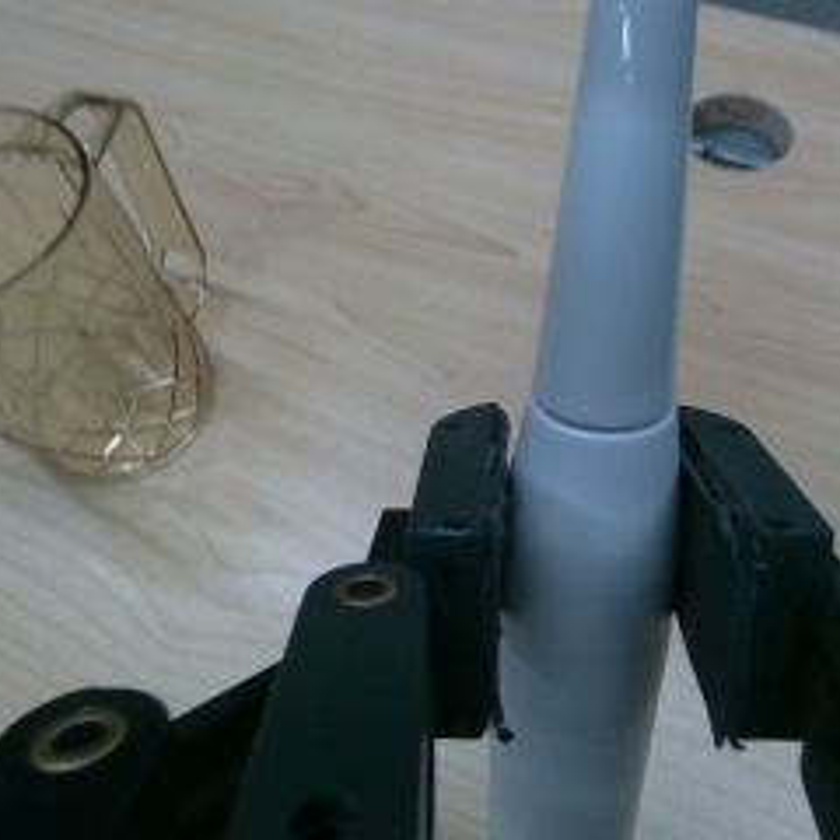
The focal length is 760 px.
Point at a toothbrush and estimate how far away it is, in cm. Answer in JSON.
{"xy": [600, 474], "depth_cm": 8.5}
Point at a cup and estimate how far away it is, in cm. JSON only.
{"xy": [1, 292], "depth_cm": 18.6}
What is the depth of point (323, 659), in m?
0.061
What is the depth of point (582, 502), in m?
0.086
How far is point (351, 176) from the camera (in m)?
0.336
